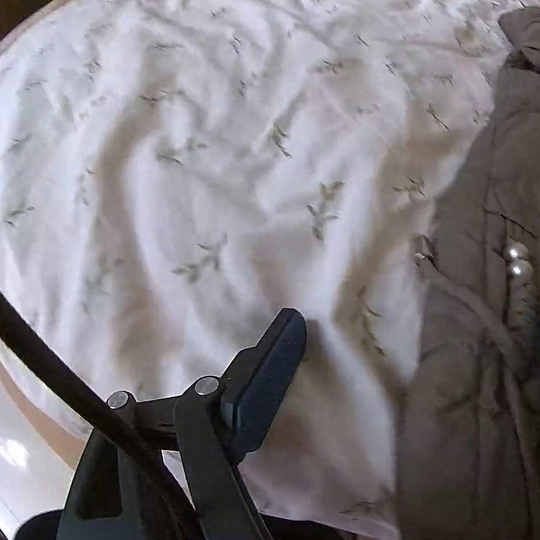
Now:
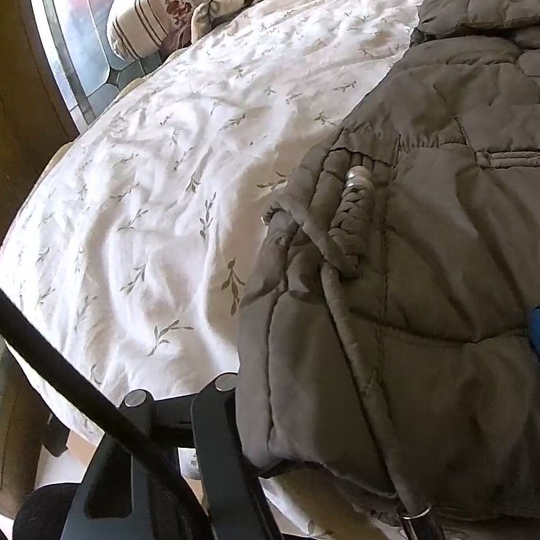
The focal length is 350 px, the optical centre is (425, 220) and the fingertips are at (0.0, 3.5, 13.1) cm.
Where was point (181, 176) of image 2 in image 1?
[251, 110]
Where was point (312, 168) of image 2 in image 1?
[477, 237]
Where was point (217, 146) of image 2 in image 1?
[313, 94]
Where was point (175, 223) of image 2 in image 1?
[254, 186]
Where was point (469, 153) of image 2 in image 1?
out of view
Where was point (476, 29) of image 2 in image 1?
out of view
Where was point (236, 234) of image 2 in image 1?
[373, 253]
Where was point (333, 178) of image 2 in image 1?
[498, 258]
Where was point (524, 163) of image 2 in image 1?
out of view
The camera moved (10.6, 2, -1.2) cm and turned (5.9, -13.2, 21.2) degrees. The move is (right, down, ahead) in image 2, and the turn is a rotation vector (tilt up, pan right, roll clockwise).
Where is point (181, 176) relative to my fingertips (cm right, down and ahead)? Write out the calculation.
Match in image 1: (251, 110)
Lens distortion: too large to triangulate
Depth ~ 19.7 cm
Right of the camera ~ -16.9 cm
Down from the camera ~ -3.0 cm
From the fingertips = (right, down, depth) - fingertips = (-16.9, -3.0, 19.7) - (0.0, 3.5, 13.1) = (-16.9, -6.5, 6.6) cm
Is that point where the fingertips would close? no
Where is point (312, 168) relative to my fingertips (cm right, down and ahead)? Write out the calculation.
Match in image 1: (477, 237)
Lens distortion: small
Corrected for the turn = (477, 237) rotated by (-5.9, 13.2, -21.2) degrees = (573, 238)
Parallax in x = 573 - 312 = 261 px
Pixels from centre = 573 - 425 = 148 px
Depth = (focal length * move right - pixels from centre * move ahead) / parallax = (350 * 10.6 - 148 * (-1.2)) / 261 = (3710 - (-177.6)) / 261 = 3887.6 / 261 = 14.9 cm
Right of the camera ~ -5.0 cm
Down from the camera ~ -2.3 cm
From the fingertips = (right, down, depth) - fingertips = (-5.0, -2.3, 14.9) - (0.0, 3.5, 13.1) = (-5.0, -5.8, 1.8) cm
Is that point where the fingertips would close? no
